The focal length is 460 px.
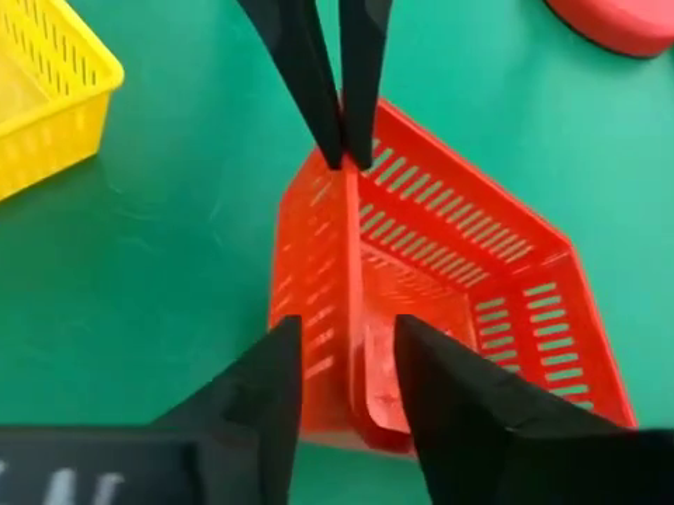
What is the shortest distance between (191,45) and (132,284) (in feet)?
0.487

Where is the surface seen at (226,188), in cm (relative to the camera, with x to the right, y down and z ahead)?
(-5.6, -3.2, 22.8)

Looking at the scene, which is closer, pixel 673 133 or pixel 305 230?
pixel 305 230

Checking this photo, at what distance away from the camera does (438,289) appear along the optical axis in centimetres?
23.6

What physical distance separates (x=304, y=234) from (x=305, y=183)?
22 millimetres

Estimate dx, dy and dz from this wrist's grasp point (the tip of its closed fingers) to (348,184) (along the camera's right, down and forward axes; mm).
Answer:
(1, -38, 19)

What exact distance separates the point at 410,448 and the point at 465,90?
270 mm

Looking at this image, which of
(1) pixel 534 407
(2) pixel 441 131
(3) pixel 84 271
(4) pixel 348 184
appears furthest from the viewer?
(2) pixel 441 131

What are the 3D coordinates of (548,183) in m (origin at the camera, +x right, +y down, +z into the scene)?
(0.135, -0.045, 0.303)

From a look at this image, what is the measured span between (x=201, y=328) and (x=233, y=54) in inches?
6.52

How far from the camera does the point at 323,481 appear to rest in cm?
18.7

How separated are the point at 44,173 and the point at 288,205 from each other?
0.378 ft

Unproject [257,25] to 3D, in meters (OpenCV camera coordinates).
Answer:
(-0.019, -0.054, 0.108)

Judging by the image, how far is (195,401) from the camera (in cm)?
6.3

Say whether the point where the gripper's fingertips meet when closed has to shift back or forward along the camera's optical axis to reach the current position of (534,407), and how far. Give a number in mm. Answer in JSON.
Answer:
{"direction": "back", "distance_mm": 45}

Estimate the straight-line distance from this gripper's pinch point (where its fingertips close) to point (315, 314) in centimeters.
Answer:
1.5

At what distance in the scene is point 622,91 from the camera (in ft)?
1.220

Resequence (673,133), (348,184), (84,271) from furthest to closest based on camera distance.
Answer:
(673,133) > (84,271) > (348,184)

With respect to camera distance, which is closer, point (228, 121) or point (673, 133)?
point (228, 121)

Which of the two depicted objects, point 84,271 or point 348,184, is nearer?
point 348,184

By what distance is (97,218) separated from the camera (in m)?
0.200

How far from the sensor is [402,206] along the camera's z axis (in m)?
0.196

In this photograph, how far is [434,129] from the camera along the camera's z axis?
28.9cm

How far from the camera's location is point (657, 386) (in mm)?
264

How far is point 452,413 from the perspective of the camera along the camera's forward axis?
0.075 meters

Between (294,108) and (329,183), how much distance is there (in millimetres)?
141

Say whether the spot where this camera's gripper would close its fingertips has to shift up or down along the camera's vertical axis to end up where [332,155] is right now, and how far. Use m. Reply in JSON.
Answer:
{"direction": "up", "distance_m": 0.047}
